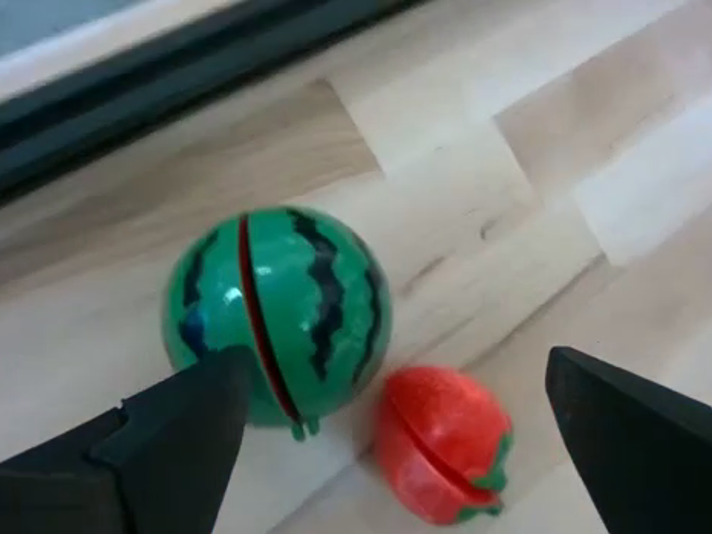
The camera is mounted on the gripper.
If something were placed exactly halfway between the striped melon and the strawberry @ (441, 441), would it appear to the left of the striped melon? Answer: No.
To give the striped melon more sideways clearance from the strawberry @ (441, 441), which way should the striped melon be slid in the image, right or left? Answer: Left.
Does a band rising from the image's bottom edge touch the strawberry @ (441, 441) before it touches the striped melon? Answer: Yes.
